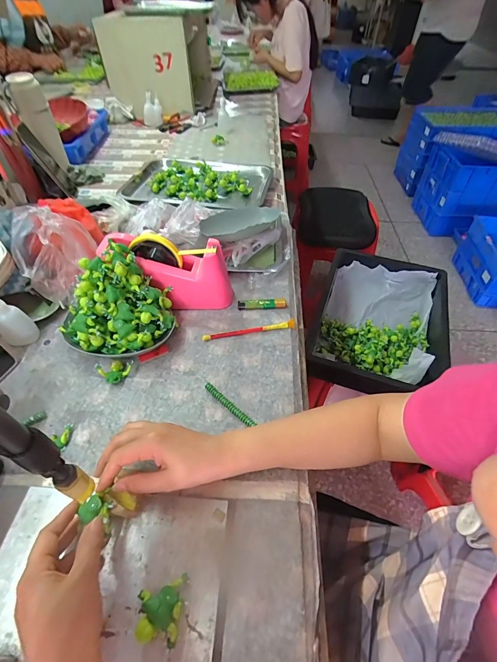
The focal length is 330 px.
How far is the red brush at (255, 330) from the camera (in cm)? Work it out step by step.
Opposite edges: (202, 337), (295, 323)
True size parallel to the image plane ≈ 14.8 cm
Apparent size = √((295 - 202)² + (337 - 323)²) = 94 px
Depth = focal length · true size / apparent size = 330 · 14.8 / 94 = 52.0 cm
